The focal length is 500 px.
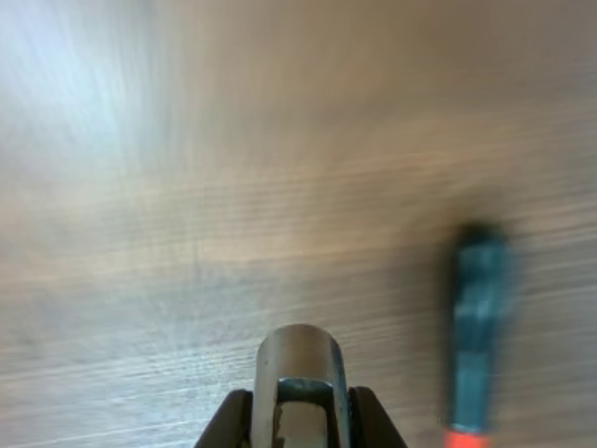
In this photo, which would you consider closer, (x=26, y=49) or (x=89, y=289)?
(x=26, y=49)

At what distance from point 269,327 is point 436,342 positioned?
2.32 inches

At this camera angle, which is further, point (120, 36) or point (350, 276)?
point (350, 276)

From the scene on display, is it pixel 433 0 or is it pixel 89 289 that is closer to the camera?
pixel 433 0

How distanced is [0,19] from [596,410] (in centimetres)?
23.7

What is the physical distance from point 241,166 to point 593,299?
4.98 inches

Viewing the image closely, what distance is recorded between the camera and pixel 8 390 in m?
0.182

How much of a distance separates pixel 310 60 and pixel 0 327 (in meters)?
0.140

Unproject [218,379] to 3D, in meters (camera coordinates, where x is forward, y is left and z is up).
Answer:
(0.179, 0.029, -0.056)

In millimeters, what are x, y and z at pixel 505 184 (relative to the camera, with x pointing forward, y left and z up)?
(156, -65, 12)

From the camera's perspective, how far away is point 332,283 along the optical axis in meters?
0.167

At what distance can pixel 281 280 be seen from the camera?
0.548 ft

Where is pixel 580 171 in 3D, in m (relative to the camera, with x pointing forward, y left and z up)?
(0.154, -0.088, 0.016)

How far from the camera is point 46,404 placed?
0.183m

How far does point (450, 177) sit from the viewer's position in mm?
156

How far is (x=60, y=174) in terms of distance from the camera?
157 mm

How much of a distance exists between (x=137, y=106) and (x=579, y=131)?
13.4 cm

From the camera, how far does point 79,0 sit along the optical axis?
0.466 ft

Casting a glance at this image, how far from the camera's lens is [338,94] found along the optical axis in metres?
0.149

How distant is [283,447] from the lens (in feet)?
0.219

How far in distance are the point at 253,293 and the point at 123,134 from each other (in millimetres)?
66
